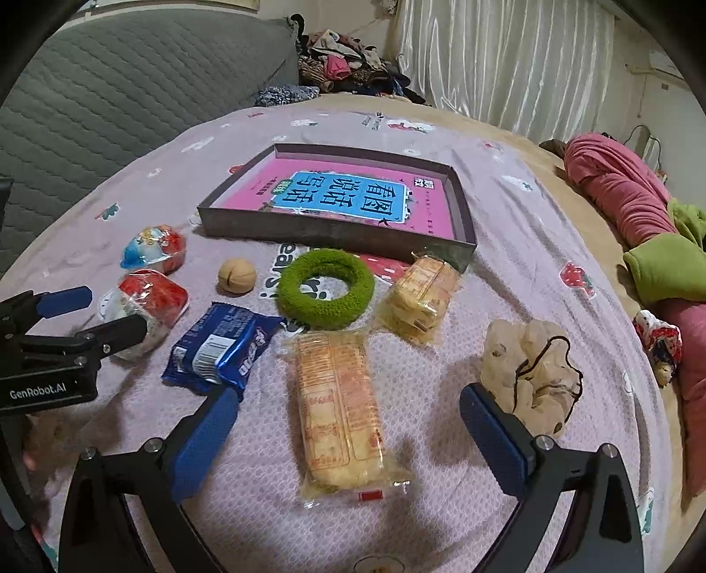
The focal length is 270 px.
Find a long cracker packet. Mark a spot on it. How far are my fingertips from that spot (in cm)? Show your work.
Where the fingertips would meet: pixel (352, 382), depth ~ 12.9 cm
Long cracker packet: pixel (415, 305), depth ~ 17.9 cm
Forward = object depth - fingertip depth = 17.9 - 12.9 = 5.0 cm
Right of the fingertips ~ 4.3 cm
Down from the fingertips ~ -3.8 cm
Straight-line distance = sqrt(forward**2 + right**2 + down**2) = sqrt(5.0**2 + 4.3**2 + (-3.8)**2) = 7.6 cm
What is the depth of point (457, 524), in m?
0.108
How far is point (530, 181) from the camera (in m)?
0.480
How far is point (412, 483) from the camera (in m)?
0.124
